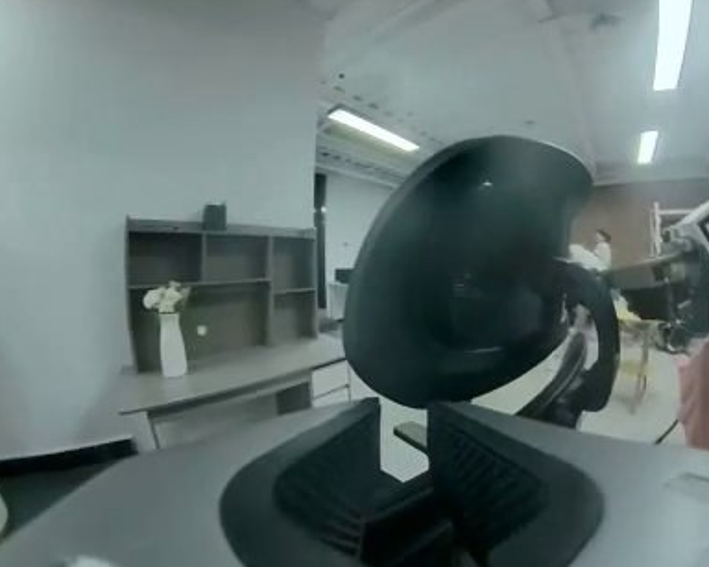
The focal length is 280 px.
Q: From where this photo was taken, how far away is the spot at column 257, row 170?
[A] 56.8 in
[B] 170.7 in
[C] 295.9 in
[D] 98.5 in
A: A
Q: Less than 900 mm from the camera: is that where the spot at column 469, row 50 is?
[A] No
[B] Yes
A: A
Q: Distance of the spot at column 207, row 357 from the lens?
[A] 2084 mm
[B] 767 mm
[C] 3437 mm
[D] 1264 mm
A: D
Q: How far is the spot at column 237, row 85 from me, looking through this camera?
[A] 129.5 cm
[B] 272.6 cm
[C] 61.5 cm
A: A
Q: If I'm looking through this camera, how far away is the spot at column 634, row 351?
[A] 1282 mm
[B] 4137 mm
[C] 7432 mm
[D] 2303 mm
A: D
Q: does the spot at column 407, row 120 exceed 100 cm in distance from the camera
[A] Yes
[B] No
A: A
